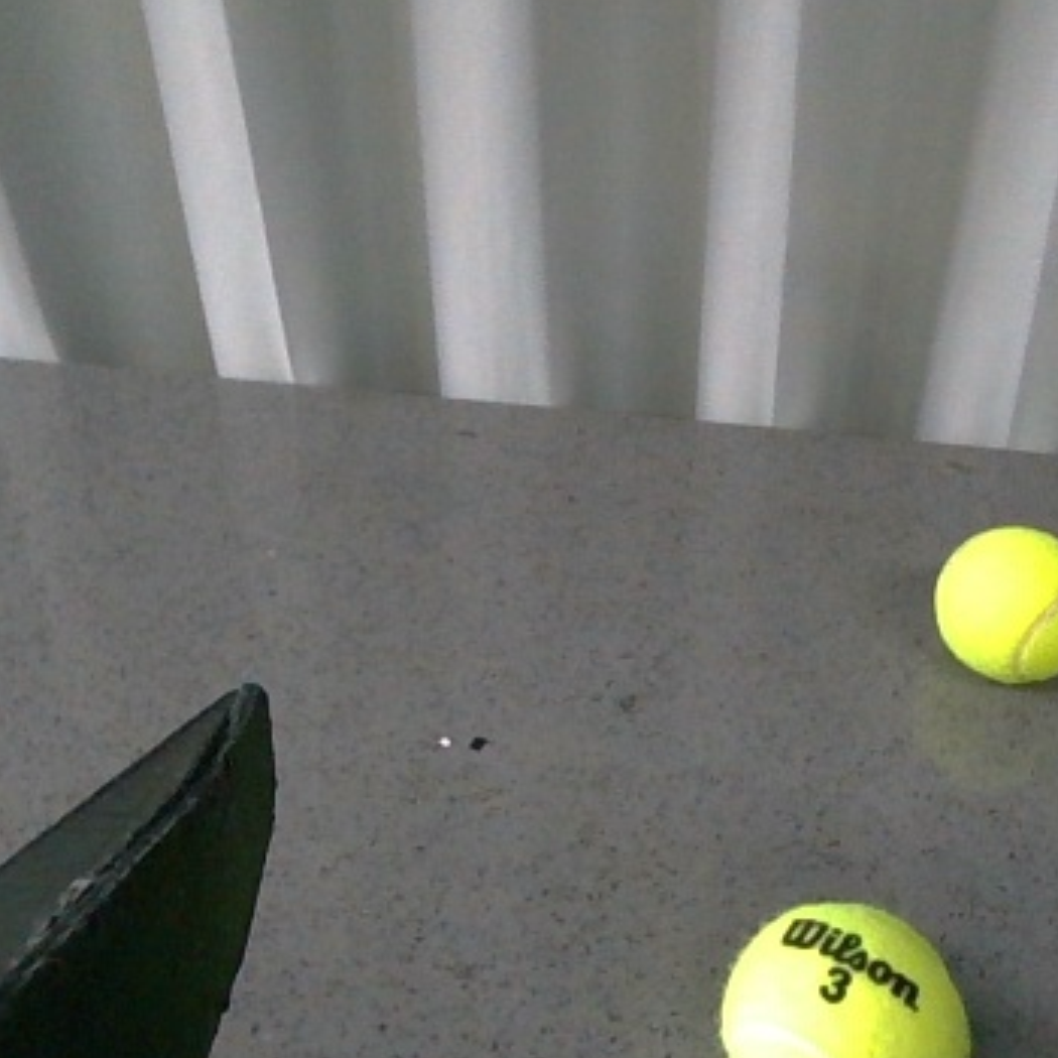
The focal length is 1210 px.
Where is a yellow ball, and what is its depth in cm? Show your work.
Pixel: (841, 1032)
Edge pixels: (720, 1033), (971, 1033)
Span in pixels = 971 − 720 = 251 px
Real span ≈ 7.0 cm
Distance = focal length × real span ÷ span in pixels = 1210 × 7.0 ÷ 251 = 33.7 cm
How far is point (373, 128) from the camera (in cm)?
67.5
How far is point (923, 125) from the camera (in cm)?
62.2
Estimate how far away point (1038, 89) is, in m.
0.590
